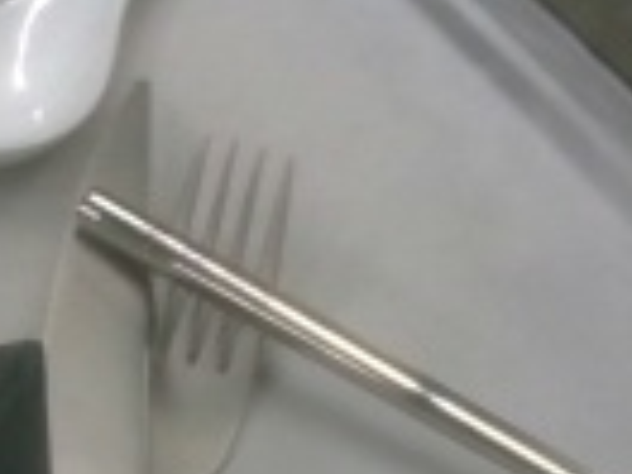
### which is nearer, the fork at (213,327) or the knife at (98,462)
The knife

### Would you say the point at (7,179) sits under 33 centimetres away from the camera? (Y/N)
Y

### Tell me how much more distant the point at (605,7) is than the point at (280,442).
5 centimetres

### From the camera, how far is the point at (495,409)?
19 centimetres

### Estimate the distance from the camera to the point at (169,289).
20 centimetres

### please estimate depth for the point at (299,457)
18 centimetres

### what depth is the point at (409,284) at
20 centimetres

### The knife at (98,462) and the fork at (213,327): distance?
4 centimetres

